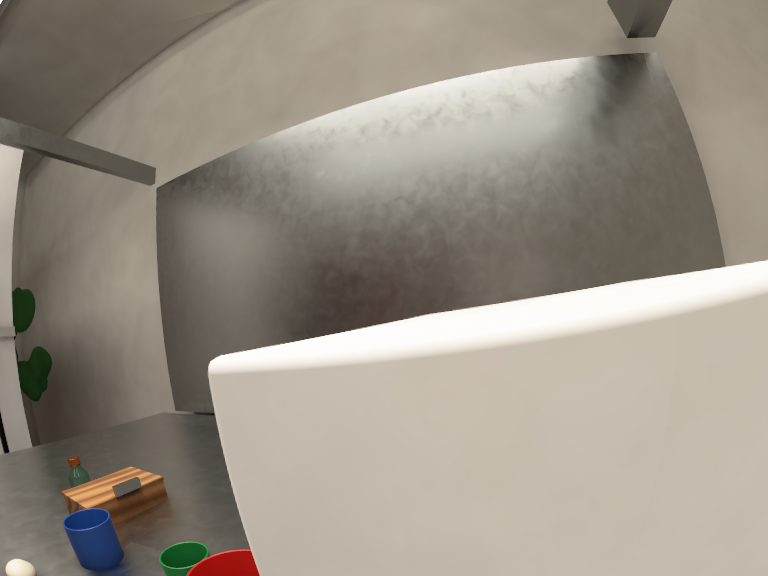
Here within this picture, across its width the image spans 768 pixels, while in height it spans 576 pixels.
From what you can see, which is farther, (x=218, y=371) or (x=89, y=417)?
(x=89, y=417)

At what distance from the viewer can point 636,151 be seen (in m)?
1.153

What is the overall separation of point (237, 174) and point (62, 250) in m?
2.302

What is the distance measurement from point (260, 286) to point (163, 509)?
1.111m

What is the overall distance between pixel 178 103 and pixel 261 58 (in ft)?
2.270

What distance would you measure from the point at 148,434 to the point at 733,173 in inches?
109.01

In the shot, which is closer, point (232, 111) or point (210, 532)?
point (210, 532)

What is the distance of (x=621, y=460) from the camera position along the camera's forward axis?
127 mm

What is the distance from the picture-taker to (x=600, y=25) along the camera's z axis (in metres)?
1.262

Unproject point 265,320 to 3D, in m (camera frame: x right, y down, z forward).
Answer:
(-0.528, 0.145, 1.611)

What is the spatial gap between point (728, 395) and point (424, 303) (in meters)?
1.286

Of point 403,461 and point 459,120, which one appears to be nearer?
point 403,461

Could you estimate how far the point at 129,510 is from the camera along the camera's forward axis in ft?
1.905

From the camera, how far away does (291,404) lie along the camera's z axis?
174 millimetres

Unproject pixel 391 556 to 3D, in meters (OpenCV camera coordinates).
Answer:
(0.004, 0.136, 0.156)

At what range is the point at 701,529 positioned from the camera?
0.108 meters

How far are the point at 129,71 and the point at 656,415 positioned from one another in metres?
3.556

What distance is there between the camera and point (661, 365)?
12.4cm

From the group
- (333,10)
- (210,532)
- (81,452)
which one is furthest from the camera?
(333,10)

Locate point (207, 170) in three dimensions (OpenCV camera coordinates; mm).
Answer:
(-930, -619, 1761)

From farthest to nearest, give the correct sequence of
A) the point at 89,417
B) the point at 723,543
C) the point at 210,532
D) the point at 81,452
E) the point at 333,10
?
the point at 89,417
the point at 333,10
the point at 81,452
the point at 210,532
the point at 723,543

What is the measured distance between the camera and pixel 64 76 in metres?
1.916

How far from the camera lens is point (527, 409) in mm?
141
